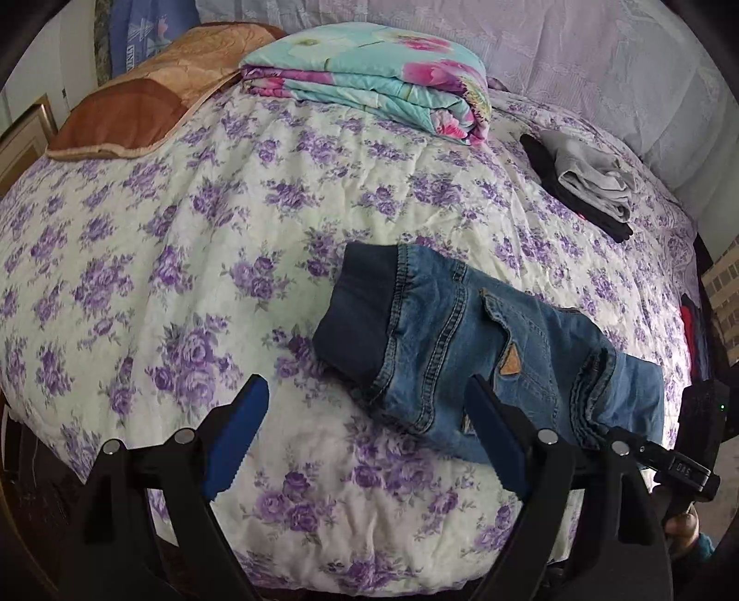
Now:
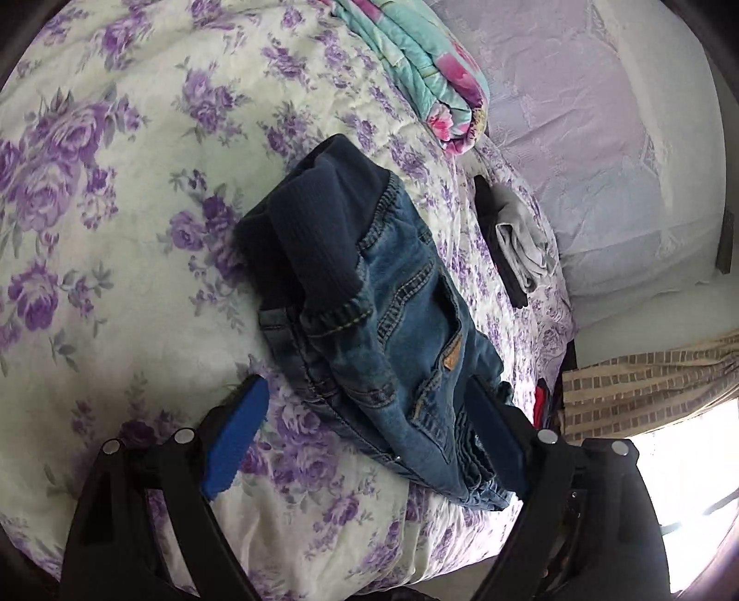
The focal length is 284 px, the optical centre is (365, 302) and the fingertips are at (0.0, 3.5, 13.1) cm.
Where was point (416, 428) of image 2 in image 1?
[472, 436]
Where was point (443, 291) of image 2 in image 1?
[486, 312]
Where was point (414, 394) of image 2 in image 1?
[463, 412]
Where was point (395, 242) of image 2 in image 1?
[417, 308]
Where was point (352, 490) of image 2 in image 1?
[450, 486]
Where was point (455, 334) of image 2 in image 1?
[506, 344]
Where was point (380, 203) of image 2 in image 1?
[398, 282]
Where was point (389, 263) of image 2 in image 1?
[421, 324]
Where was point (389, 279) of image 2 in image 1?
[427, 334]
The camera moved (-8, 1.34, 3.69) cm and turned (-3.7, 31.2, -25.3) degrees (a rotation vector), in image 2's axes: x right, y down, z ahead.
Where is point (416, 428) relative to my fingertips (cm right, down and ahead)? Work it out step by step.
In image 1: (472, 436)
Lens distortion: significant, but it mostly cancels in the depth
With the camera's turn undone = (472, 436) rotated by (3.7, -31.2, 25.3) degrees = (254, 413)
Parallax in x = 254 - 416 = -162 px
Pixels from centre = 254 - 365 = -111 px
Depth = (focal length × move right - pixels from centre × move ahead) / parallax = (284 × (-8) - (-111) × 3.69) / (-162) = (-2272 - (-409.59)) / (-162) = -1862.41 / (-162) = 11.5 cm
Right of the camera ≈ 2.2 cm
Down from the camera ≈ 5.5 cm
Offset = (right, down, depth) - fingertips = (2.2, 5.5, 11.5) - (0.0, 3.5, 13.1) = (2.2, 2.0, -1.6) cm
Between the fingers? maybe
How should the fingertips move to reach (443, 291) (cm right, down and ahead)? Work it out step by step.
In image 1: (486, 312)
Lens distortion: small
With the camera's turn undone = (486, 312) rotated by (3.7, -31.2, 25.3) degrees = (318, 308)
Parallax in x = 318 - 443 = -125 px
Pixels from centre = 318 - 365 = -47 px
Depth = (focal length × move right - pixels from centre × move ahead) / parallax = (284 × (-8) - (-47) × 3.69) / (-125) = (-2272 - (-173.43)) / (-125) = -2098.57 / (-125) = 16.8 cm
Right of the camera = (x - centre x) × depth / focal length = (443 - 365) × 16.8 / 284 = 4.6 cm
Down from the camera = (y - centre y) × depth / focal length = (291 - 302) × 16.8 / 284 = -0.7 cm
Offset = (right, down, depth) - fingertips = (4.6, -0.7, 16.8) - (0.0, 3.5, 13.1) = (4.6, -4.2, 3.7) cm
Between the fingers? no
